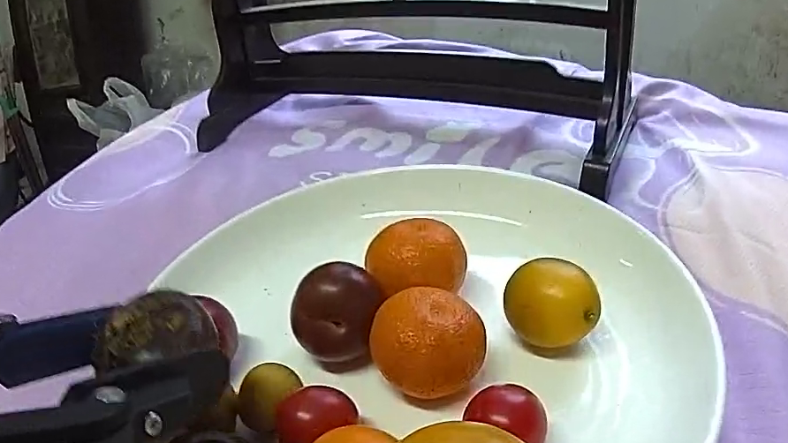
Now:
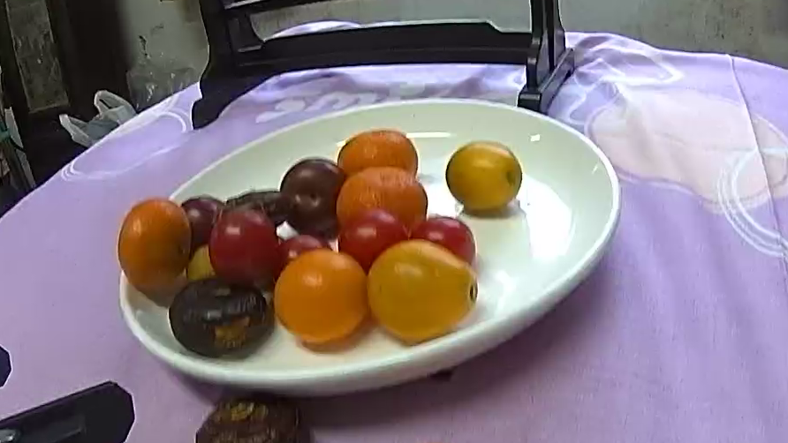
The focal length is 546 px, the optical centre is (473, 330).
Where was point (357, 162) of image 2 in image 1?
[394, 273]
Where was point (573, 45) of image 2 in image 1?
[637, 92]
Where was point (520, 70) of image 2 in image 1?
[581, 125]
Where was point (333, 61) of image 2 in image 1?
[362, 87]
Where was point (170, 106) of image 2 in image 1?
[175, 119]
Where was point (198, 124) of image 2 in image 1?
[204, 146]
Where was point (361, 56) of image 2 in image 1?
[396, 85]
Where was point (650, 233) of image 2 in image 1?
[740, 388]
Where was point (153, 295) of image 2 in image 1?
hidden
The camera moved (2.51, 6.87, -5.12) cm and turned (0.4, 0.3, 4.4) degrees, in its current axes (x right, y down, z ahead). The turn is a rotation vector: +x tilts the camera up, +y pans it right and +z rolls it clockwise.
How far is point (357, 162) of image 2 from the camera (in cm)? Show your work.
Same point in image 1: (394, 273)
Lens distortion: too large to triangulate
Estimated depth ≈ 28.0 cm
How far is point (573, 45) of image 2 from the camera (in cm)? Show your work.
Same point in image 1: (637, 92)
Lens distortion: too large to triangulate
Estimated depth ≈ 49.1 cm
